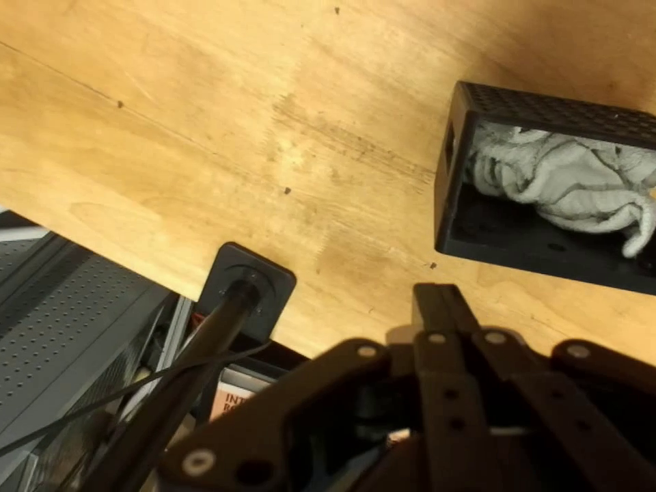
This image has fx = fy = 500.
In the depth comparison of point x=17, y=63 and the black basket located at x=563, y=268, the closer one is the black basket located at x=563, y=268.
In the depth comparison of point x=18, y=331 and point x=86, y=82, the closer one is point x=86, y=82.
In the depth comparison of point x=223, y=242 and point x=607, y=225, the closer one is point x=607, y=225.
